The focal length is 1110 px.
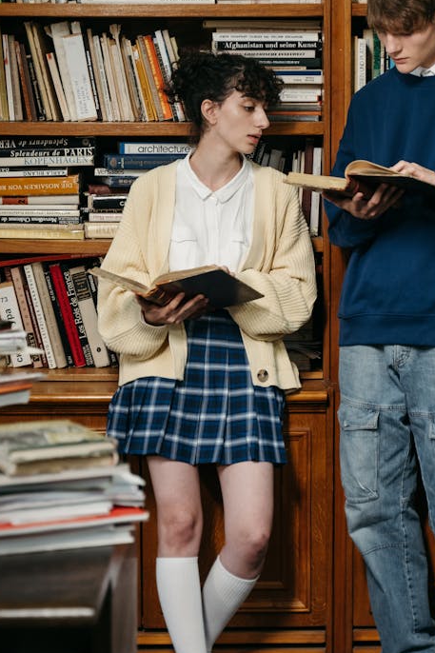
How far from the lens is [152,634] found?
9.44ft

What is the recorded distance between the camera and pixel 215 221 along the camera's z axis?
8.98ft

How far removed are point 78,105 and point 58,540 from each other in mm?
1767

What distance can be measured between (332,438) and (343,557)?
1.00 ft

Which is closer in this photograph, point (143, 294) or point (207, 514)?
point (143, 294)

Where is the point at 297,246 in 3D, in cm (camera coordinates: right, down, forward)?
(20, -20, 277)

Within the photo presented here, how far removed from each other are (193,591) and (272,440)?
39 cm

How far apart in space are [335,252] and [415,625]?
951 mm

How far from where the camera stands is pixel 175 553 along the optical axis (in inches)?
102

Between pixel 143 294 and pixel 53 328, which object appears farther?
pixel 53 328

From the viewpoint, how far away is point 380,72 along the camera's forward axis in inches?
114

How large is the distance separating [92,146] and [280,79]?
1.77ft

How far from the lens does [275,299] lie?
2657 millimetres

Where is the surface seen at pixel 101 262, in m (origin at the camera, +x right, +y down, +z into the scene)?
(-0.31, -0.17, 2.99)

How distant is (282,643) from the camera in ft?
9.44

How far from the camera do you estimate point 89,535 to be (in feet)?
4.74

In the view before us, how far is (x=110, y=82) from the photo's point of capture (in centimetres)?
297

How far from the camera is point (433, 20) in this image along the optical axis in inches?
97.6

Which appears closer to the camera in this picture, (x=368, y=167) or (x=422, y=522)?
(x=368, y=167)

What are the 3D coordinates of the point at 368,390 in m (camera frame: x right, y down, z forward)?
(0.36, 0.15, 2.62)

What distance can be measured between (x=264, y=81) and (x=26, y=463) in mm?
1580
